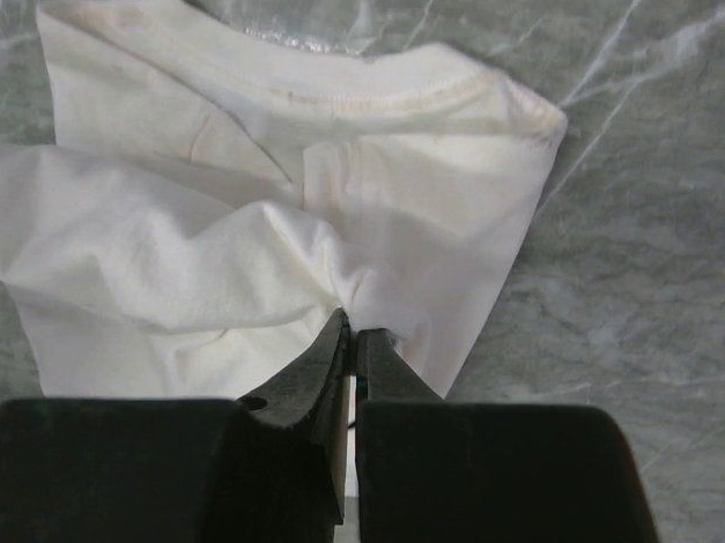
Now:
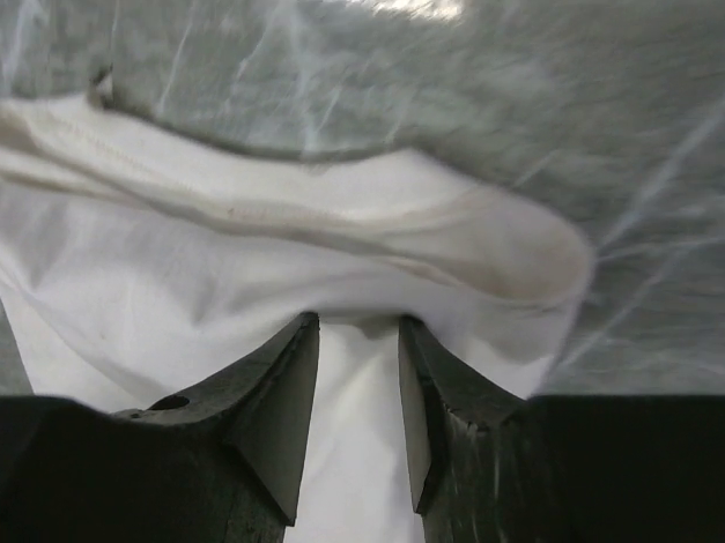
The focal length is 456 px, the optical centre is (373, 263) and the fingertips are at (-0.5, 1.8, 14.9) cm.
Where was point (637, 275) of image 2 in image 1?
[603, 108]
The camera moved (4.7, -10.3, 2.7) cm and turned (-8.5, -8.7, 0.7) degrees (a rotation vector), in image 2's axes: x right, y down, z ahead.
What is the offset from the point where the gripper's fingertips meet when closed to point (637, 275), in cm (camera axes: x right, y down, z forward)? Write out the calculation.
In image 1: (603, 108)
Lens distortion: small
With the camera's turn undone = (603, 108) rotated by (8.5, 8.7, -0.7) degrees = (716, 3)
Disparity in y = 3 - 275 = -272 px
Pixels from centre = 3 - 263 = -260 px
Depth = (focal length × move down - pixels from centre × move ahead) / disparity = (456 × (-10.3) - (-260) × 2.7) / (-272) = (-4696.8 - (-702)) / (-272) = -3994.8 / (-272) = 14.7 cm
Right of the camera = (x - centre x) × depth / focal length = (637 - 373) × 14.7 / 456 = 8.5 cm
Down from the camera = (y - centre y) × depth / focal length = (275 - 263) × 14.7 / 456 = 0.4 cm
Offset = (right, down, depth) - fingertips = (8.5, 0.4, 14.7) - (-0.5, 1.8, 14.9) = (9.0, -1.4, -0.2) cm
If I closed now, would that point be between the fingertips? no
